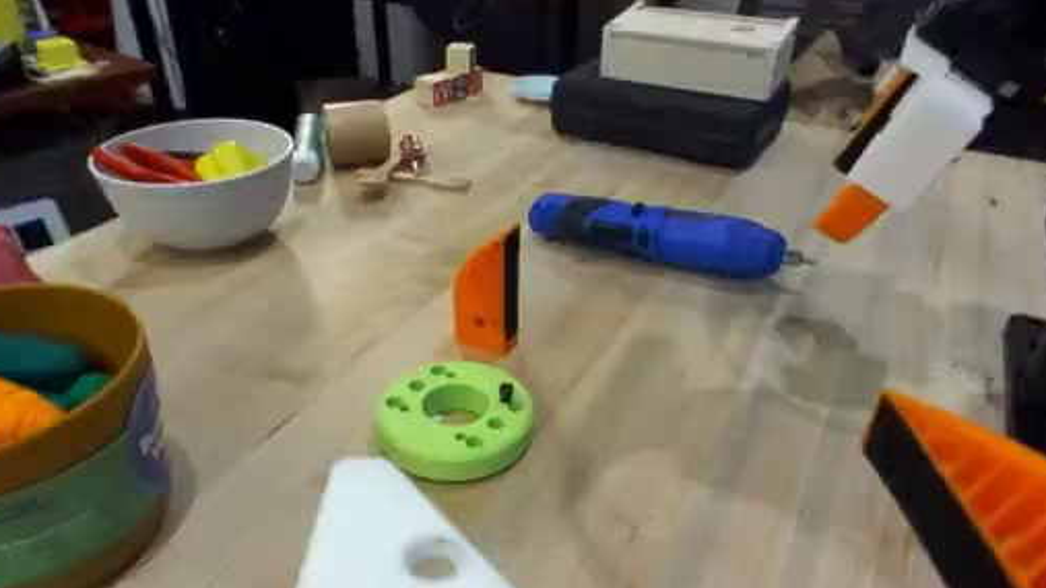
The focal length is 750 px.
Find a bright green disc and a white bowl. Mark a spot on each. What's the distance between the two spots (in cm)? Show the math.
Bright green disc: pixel (456, 407), depth ≈ 44.4 cm
White bowl: pixel (205, 215), depth ≈ 55.9 cm
Difference in the image plane ≈ 24.1 cm
Depth difference = 55.9 − 44.4 = 11.5 cm
Straight-line distance = √(difference in the image plane² + depth difference²) = √(24.1² + 11.5²) = 26.7 cm
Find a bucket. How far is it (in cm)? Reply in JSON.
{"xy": [11, 525], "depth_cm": 29.0}
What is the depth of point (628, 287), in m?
0.57
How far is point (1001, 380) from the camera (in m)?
0.49
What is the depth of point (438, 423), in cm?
40.7
